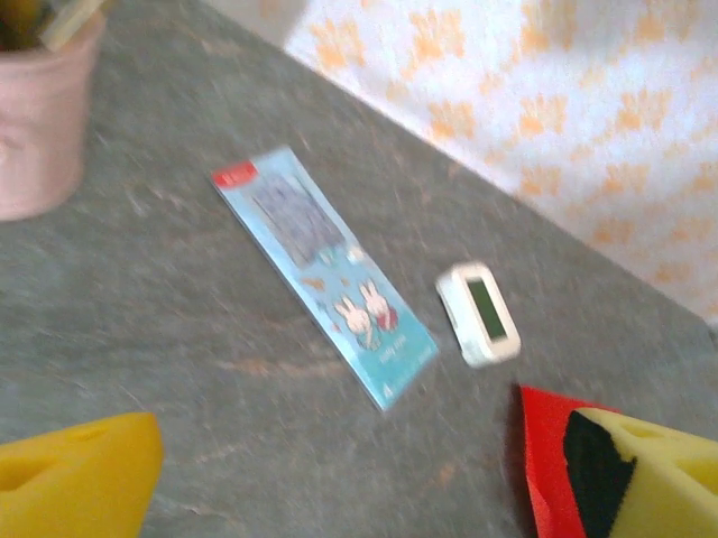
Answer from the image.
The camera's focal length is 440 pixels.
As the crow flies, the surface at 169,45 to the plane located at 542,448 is 45.5 cm.
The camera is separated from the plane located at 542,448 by 36.8 cm.
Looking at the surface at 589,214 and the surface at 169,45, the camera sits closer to the surface at 169,45.
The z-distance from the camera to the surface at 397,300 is 36.5 cm.
